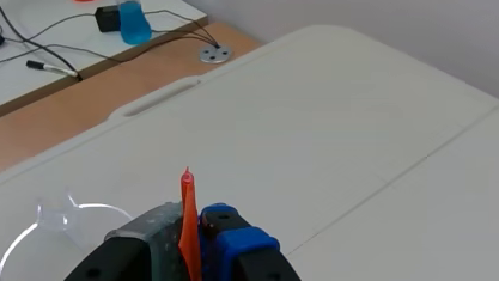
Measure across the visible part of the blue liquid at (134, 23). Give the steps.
True size ~ 8.6 cm
Opposite edges: (133, 1), (136, 43)
Apparent size = sqrt((136 - 133)**2 + (43 - 1)**2) = 42 px
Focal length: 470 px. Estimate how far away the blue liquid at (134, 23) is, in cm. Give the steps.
Distance from the camera = focal length * true size / apparent size = 470 * 8.6 / 42 = 96.2 cm
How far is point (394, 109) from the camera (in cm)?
51.1
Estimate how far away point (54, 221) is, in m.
0.34
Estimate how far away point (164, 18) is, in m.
1.10
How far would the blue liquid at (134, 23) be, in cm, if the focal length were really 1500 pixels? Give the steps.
Distance from the camera = focal length * true size / apparent size = 1500 * 8.6 / 42 = 307.1 cm
